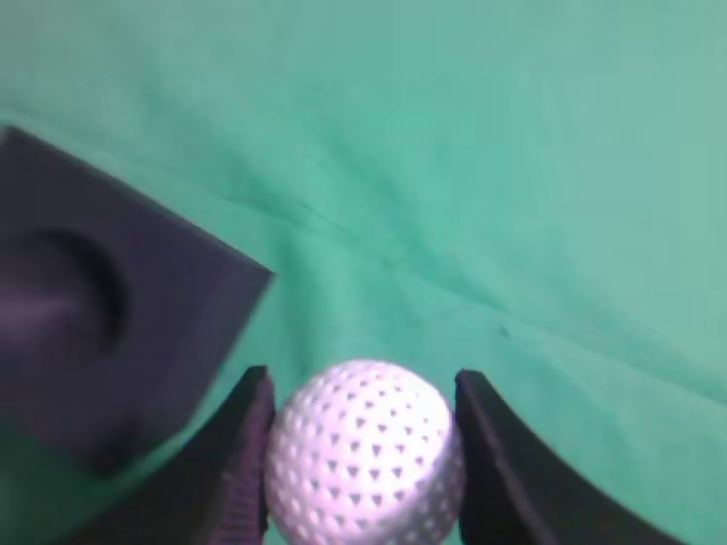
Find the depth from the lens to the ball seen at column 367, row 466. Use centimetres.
9.4
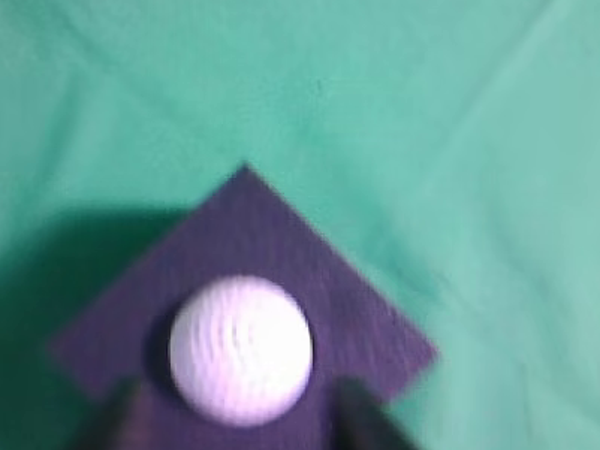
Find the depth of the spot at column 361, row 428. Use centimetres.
9.9
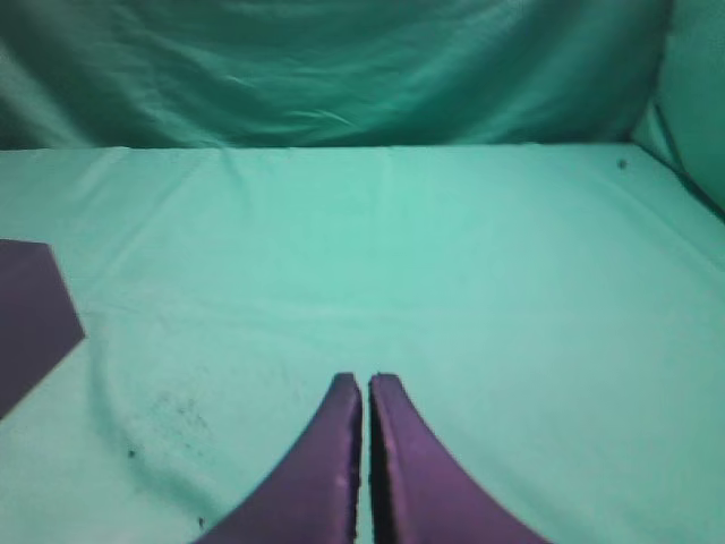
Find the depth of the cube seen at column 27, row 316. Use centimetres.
34.5
